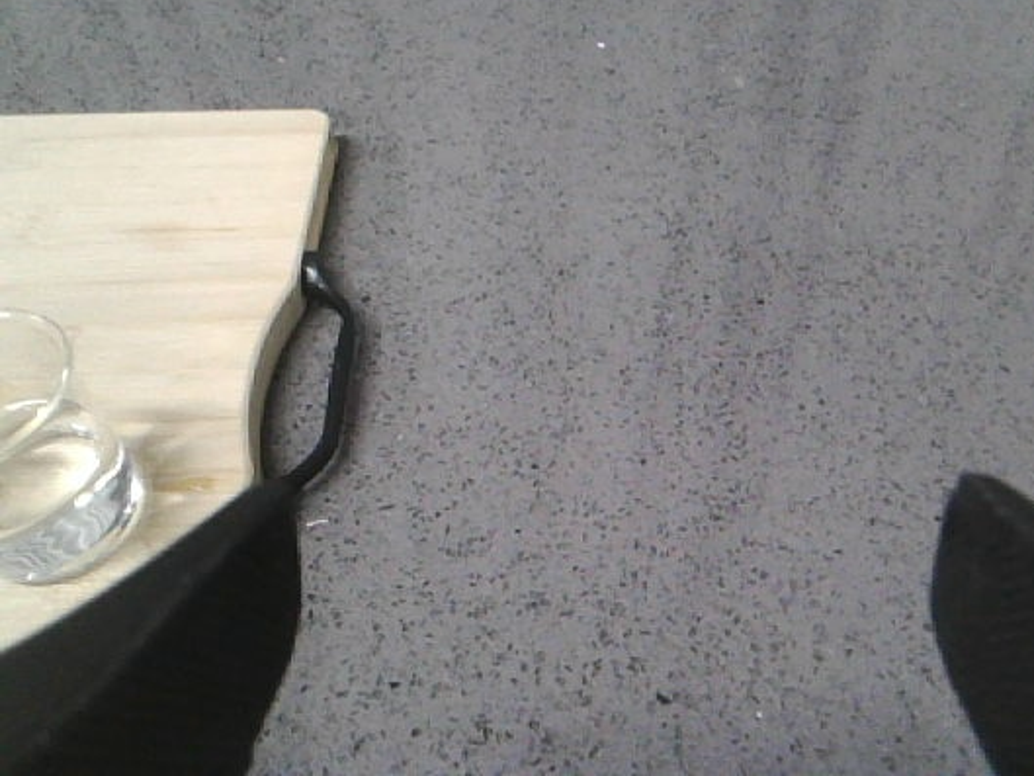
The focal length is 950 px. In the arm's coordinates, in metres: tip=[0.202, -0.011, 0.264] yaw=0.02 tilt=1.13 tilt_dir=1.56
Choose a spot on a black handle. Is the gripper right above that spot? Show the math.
Black handle: at (315, 286)
Going straight down, the gripper lands: below the picture
Gap right in the picture ≈ -0.102 m
Gap up in the picture ≈ 0.180 m
Picture right, in the arm's axes = (cos(yaw), sin(yaw)) = (cos(0.02), sin(0.02)) = (1.000, 0.020)
Picture up, in the arm's axes = (-sin(yaw), cos(yaw)) = (-0.020, 1.000)
Move = gap right · picture right + gap up · picture up = -0.102 · (1.000, 0.020) + 0.180 · (-0.020, 1.000) = (-0.106, 0.178) m
New position = tip + move = (0.202, -0.011) + (-0.106, 0.178) = (0.096, 0.167) m
Distance to move = √((-0.106)² + 0.178²) = 0.207 m
Lined up (within 0.02 m)? 0.207 ≥ 0.02, so no
